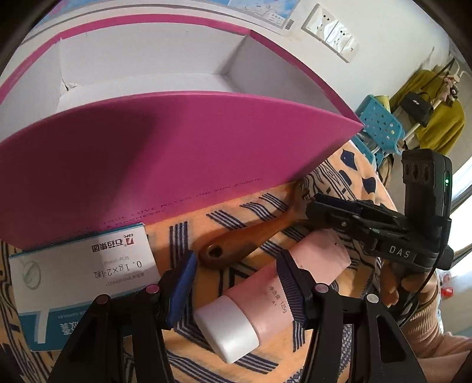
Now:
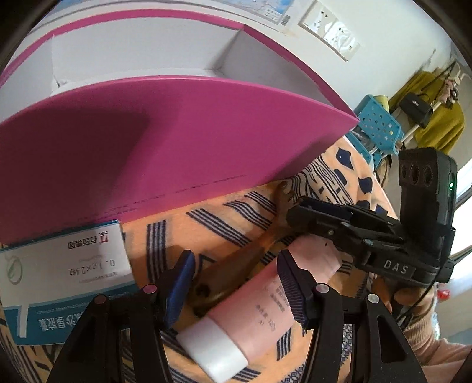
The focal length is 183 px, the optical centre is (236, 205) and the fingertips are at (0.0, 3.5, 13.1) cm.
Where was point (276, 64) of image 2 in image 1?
[283, 69]
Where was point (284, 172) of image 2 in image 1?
[295, 175]
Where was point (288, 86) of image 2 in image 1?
[294, 92]
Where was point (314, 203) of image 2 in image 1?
[327, 199]
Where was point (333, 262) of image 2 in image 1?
[343, 254]
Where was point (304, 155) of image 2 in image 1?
[313, 159]
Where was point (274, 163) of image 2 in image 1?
[287, 166]
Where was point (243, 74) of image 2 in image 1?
[251, 80]
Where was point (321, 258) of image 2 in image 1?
[333, 249]
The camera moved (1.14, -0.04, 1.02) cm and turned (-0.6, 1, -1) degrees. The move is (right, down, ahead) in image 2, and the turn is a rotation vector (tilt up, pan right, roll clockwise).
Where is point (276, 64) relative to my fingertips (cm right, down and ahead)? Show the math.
Same point in image 1: (283, 69)
Lens distortion: too large to triangulate
Depth by eye ~ 18.2 cm
Right of the camera ~ 5.2 cm
Down from the camera ~ -18.5 cm
From the fingertips = (right, down, depth) - fingertips = (5.2, -18.5, 18.2) - (0.0, 3.5, 13.1) = (5.2, -22.0, 5.1) cm
Is that point where the fingertips would close? no
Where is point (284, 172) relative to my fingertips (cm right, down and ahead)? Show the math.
Same point in image 1: (295, 175)
Lens distortion: small
Without the rotation = (295, 175) rotated by (0.6, -1, 1) degrees = (292, 174)
Disparity in x = 292 - 284 = 8 px, too small to triangulate
Depth by eye ~ 18.0 cm
Right of the camera ~ 4.9 cm
Down from the camera ~ -3.4 cm
From the fingertips = (right, down, depth) - fingertips = (4.9, -3.4, 18.0) - (0.0, 3.5, 13.1) = (4.9, -6.9, 4.9) cm
Is that point where the fingertips would close? no
